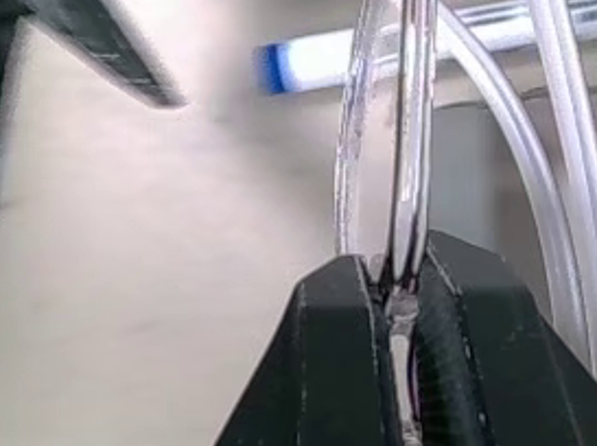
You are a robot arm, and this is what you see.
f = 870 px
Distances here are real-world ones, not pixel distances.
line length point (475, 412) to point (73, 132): 7.4 in
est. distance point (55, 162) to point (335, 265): 6.5 in
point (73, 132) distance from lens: 9.3 in
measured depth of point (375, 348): 2.8 in
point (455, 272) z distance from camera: 3.3 in
